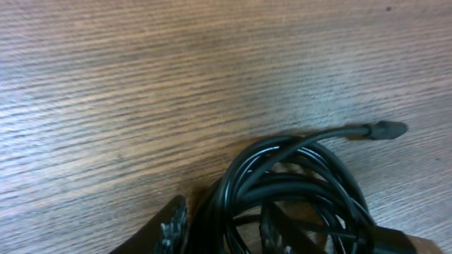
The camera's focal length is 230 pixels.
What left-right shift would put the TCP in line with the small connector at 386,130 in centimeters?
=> 9.7 centimetres right.
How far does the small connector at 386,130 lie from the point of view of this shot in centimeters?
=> The depth is 13.6 centimetres.
